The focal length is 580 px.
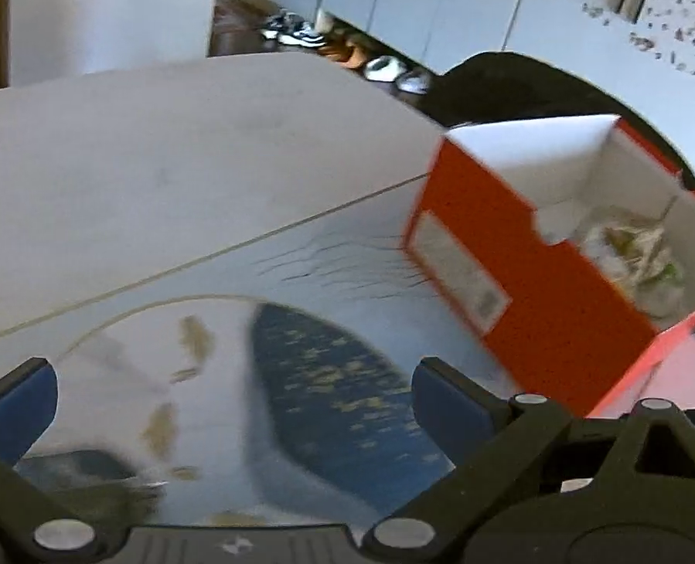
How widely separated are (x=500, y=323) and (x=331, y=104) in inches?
13.52

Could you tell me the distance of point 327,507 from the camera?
0.30m

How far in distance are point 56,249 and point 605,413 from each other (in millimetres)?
421

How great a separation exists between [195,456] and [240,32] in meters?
2.75

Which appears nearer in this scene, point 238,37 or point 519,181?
point 519,181

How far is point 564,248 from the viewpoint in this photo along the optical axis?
0.35 m

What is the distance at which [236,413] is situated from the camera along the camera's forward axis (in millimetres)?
325

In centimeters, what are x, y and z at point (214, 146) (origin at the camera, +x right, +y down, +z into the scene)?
(-12.0, -12.4, 50.8)

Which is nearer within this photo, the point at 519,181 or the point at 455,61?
the point at 519,181

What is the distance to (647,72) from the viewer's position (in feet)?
5.63

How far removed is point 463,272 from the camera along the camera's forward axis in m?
0.42

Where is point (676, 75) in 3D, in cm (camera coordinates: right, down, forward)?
(115.2, -64.8, 164.8)

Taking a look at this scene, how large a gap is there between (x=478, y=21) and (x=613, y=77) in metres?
0.61

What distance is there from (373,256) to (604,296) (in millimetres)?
192

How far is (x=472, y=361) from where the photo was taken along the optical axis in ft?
1.34

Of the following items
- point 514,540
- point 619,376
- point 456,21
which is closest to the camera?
point 514,540

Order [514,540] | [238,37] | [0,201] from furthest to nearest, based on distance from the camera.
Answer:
[238,37] > [0,201] > [514,540]

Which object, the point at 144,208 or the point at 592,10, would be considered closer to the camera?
the point at 144,208

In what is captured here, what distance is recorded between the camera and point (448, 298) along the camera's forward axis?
44.4 cm

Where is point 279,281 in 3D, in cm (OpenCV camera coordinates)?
(-4.8, 0.0, 41.1)

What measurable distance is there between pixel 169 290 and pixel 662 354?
382 millimetres

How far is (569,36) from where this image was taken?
186.9 centimetres

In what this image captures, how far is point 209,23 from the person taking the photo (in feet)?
4.45
